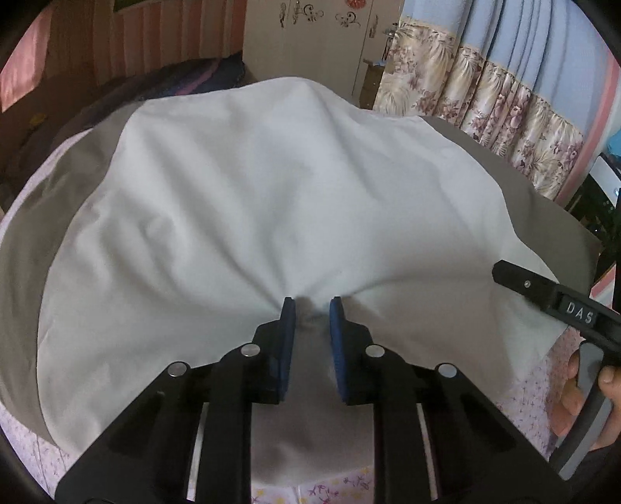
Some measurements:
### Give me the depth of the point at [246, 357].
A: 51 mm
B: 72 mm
B

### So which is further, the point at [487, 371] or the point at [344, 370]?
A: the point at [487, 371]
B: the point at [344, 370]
A

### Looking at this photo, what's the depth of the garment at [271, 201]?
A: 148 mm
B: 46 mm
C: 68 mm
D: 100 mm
A

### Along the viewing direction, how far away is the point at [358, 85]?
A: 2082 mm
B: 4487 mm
A

